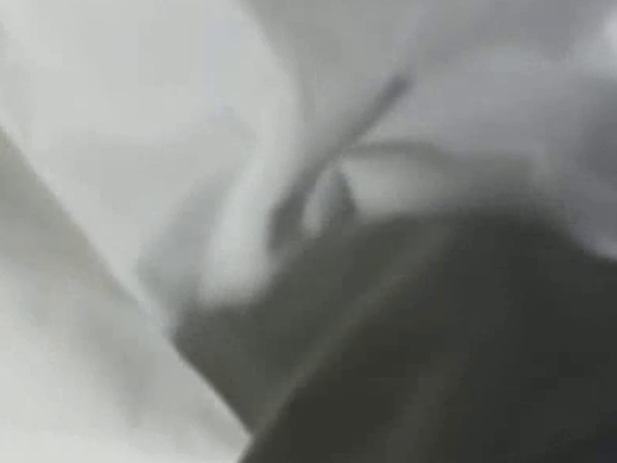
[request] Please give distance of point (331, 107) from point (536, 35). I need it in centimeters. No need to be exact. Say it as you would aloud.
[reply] two centimetres
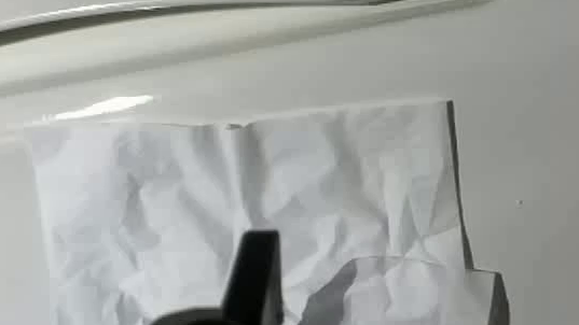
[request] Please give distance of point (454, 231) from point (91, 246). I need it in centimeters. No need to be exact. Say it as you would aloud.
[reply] nineteen centimetres
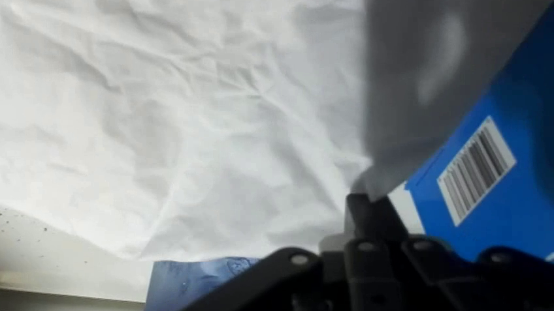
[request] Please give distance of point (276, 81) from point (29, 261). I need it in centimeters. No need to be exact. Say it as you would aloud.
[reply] eighteen centimetres
